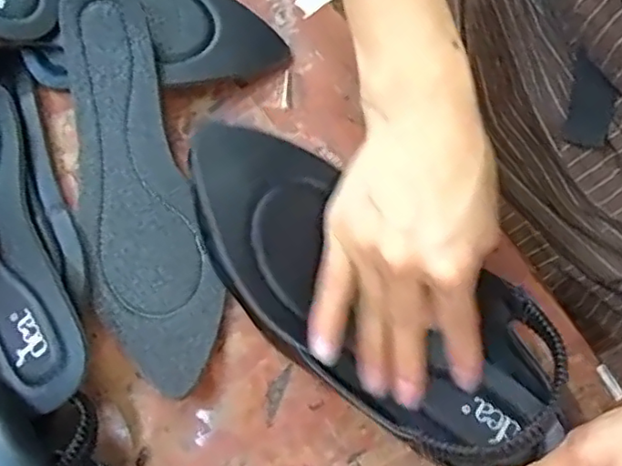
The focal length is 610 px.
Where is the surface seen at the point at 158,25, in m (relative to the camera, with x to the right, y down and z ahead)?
(-0.097, -0.132, 0.391)

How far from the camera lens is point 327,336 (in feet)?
0.969

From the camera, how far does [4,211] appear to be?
0.365m

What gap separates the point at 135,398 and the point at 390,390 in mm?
142

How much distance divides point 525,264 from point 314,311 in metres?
0.139

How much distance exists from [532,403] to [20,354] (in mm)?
269

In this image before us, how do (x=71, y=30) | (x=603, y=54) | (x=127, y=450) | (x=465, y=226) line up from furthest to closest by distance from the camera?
(x=71, y=30) → (x=127, y=450) → (x=603, y=54) → (x=465, y=226)

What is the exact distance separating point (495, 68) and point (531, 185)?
81mm

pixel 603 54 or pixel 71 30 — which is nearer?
pixel 603 54

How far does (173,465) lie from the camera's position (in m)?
0.336

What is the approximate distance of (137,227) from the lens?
0.373 m

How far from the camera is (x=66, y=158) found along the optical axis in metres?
0.395

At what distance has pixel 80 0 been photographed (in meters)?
0.374

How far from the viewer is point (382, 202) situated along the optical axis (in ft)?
0.942

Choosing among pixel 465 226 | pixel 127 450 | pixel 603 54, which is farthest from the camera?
pixel 127 450

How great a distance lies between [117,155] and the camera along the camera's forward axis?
381 millimetres

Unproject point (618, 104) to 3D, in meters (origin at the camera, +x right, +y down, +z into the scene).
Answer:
(0.171, -0.072, 0.333)

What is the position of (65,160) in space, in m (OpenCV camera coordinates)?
(-0.156, -0.046, 0.395)

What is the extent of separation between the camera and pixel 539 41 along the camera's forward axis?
36.1 centimetres

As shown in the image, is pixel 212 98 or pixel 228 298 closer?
pixel 228 298

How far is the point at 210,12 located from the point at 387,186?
0.639 ft

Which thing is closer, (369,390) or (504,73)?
(369,390)

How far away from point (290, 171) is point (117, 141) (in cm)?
12.7
